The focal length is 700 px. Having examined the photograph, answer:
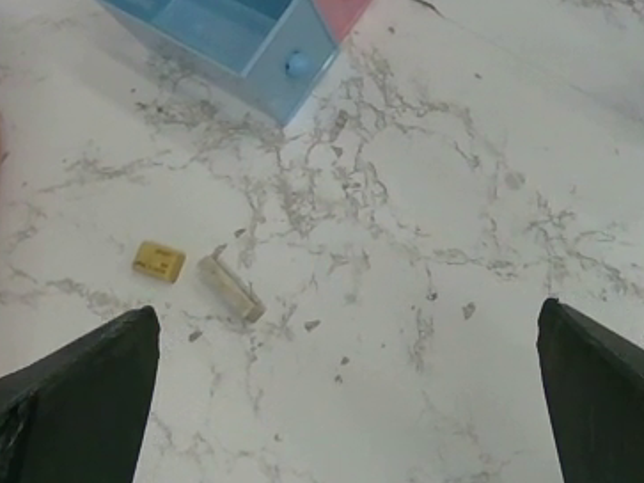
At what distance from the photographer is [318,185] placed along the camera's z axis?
0.499 m

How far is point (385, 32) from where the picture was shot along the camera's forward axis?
52.4 cm

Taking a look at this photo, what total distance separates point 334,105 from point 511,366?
0.749 feet

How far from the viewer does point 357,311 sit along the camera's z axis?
0.461 meters

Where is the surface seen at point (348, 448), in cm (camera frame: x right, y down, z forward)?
(1.7, 12.9, 43.5)

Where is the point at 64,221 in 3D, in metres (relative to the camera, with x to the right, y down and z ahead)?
(-0.202, -0.016, 0.555)

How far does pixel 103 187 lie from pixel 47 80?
13.0 cm

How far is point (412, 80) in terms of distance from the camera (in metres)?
0.504

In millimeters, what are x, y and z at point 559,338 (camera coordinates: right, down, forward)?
(45, 18, 131)

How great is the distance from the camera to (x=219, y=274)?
1.588 ft

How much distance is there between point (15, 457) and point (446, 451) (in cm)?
36.1

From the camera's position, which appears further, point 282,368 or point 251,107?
point 251,107

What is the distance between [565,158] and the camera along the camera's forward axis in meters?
0.452

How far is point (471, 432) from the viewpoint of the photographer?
0.416 metres

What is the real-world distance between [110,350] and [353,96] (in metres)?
0.417

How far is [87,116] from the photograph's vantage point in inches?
22.99

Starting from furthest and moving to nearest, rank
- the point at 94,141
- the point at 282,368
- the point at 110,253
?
the point at 94,141
the point at 110,253
the point at 282,368

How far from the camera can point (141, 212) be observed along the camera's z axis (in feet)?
1.763

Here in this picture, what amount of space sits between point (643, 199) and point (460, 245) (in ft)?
0.388

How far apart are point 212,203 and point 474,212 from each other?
193 mm

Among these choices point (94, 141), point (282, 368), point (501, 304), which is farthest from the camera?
point (94, 141)

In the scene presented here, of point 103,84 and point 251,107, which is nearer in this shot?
point 251,107

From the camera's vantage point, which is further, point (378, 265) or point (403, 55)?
point (403, 55)
